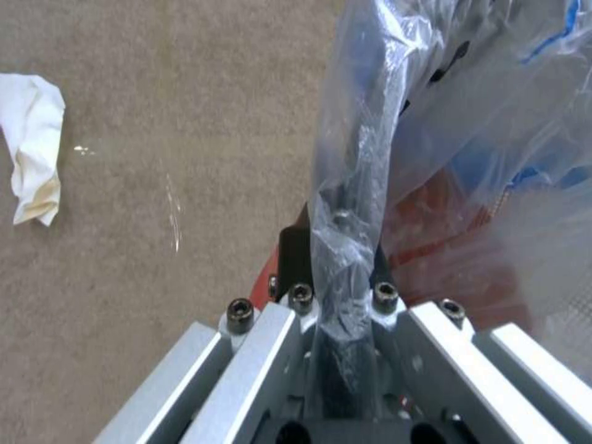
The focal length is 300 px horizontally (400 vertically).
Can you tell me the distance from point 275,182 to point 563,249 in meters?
0.47

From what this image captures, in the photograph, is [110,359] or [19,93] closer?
[110,359]

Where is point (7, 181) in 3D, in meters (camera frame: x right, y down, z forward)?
(-0.427, -0.045, 0.438)

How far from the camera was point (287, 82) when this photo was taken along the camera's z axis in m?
0.72

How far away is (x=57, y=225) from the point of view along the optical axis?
1.432 feet

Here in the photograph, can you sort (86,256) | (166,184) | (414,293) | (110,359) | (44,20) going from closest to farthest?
(414,293), (110,359), (86,256), (166,184), (44,20)

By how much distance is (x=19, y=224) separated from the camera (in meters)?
0.42

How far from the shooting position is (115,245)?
45.1 cm

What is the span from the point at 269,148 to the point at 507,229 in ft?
1.61

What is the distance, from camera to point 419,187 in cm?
19.0

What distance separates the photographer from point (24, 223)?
1.390 feet

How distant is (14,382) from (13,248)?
0.450 ft

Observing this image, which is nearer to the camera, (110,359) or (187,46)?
(110,359)

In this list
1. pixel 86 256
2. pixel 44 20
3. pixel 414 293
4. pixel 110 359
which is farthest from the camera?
pixel 44 20

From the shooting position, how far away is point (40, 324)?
382mm

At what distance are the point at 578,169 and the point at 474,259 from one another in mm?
63

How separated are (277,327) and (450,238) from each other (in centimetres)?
15.9

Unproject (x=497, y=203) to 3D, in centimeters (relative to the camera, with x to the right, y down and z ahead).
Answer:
(12.0, -0.8, 17.9)

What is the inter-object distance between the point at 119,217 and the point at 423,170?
1.512 feet

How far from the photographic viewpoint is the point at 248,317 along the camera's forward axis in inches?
3.58

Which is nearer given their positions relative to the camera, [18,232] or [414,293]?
[414,293]

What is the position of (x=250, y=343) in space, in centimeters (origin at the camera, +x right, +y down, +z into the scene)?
(-1.2, 2.3, 7.7)

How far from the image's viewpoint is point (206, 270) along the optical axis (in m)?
0.48
